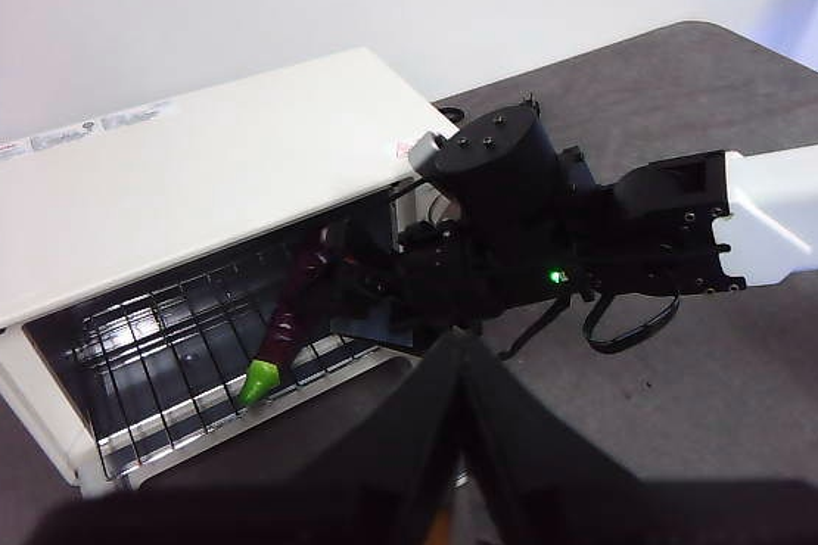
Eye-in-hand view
What distance lies between the oven @ x=199, y=176 and the tips of the gripper?
1. 24 cm
2. 14 cm
3. 42 cm
4. 74 cm
3. 42 cm
L/R offset to the eggplant @ x=294, y=310 from the tips?
1. left by 13 cm
2. right by 13 cm
1. left by 13 cm
In the approach direction, what's the distance between the fingertips and the eggplant @ x=294, y=310?
1. 36 cm
2. 7 cm
3. 16 cm
1. 36 cm
